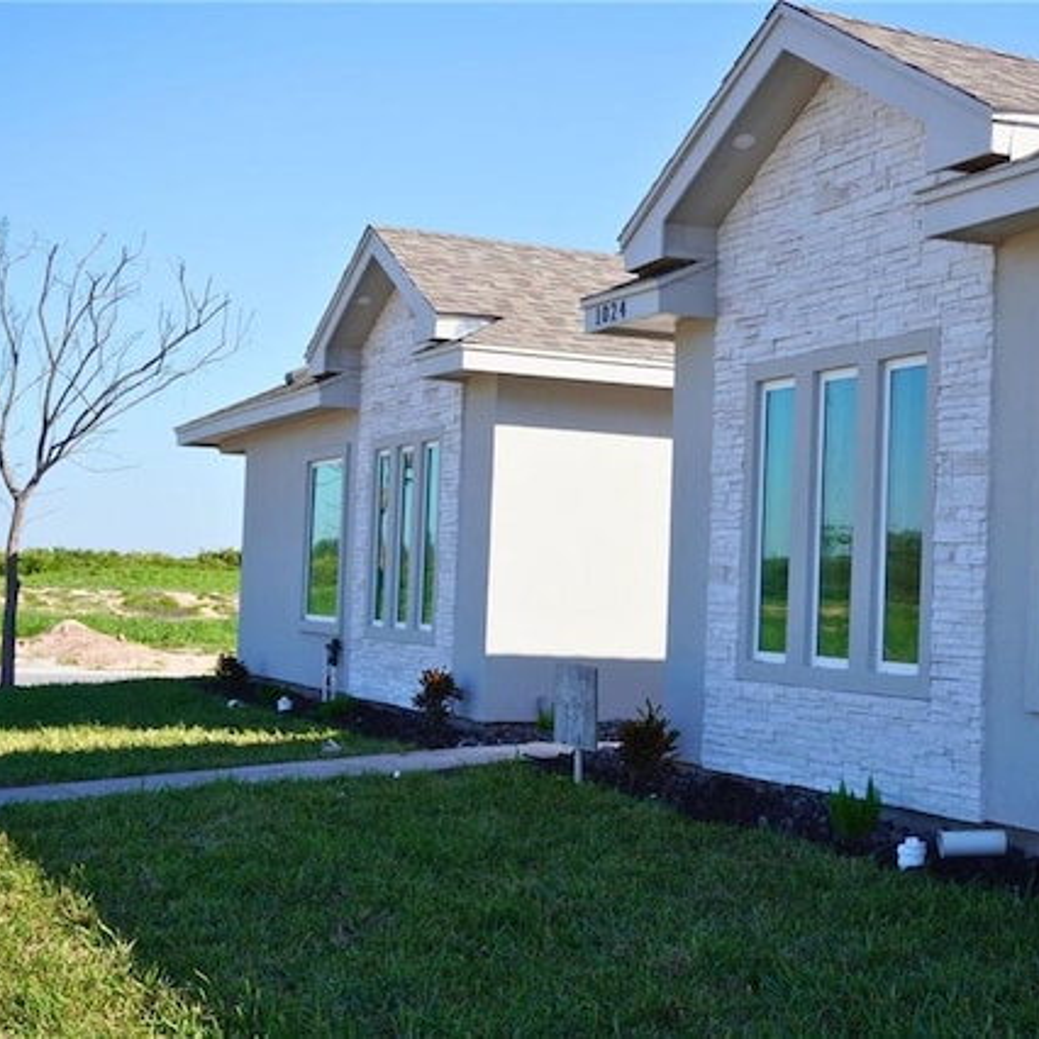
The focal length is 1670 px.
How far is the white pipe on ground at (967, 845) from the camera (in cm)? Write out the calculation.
Edge pixels: (935, 844), (1008, 842)
Real span ≈ 38.3 cm
Span in pixels = √((1008 − 935)² + (844 − 842)²) = 73 px
Distance = focal length × real span ÷ span in pixels = 1670 × 38.3 ÷ 73 = 876.2 cm
